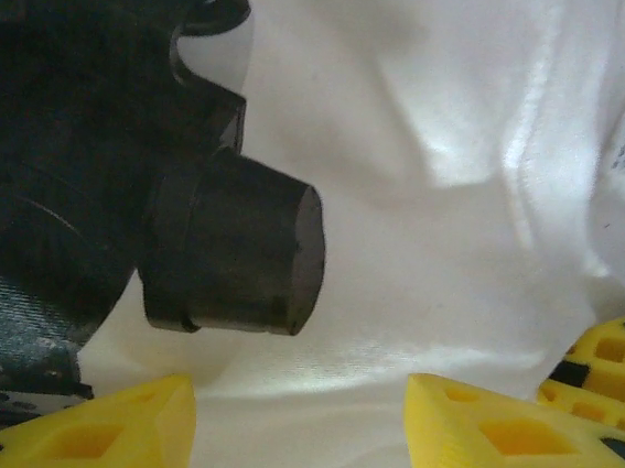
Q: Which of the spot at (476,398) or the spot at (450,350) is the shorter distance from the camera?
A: the spot at (476,398)
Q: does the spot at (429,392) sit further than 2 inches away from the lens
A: yes
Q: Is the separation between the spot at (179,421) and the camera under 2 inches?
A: no
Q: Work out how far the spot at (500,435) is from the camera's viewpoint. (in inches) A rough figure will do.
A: 3 inches
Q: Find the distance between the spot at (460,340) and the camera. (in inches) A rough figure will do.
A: 6 inches
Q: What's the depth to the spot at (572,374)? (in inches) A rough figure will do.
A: 7 inches
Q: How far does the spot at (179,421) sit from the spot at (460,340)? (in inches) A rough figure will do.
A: 4 inches
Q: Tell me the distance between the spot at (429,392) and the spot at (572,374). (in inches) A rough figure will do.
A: 5 inches
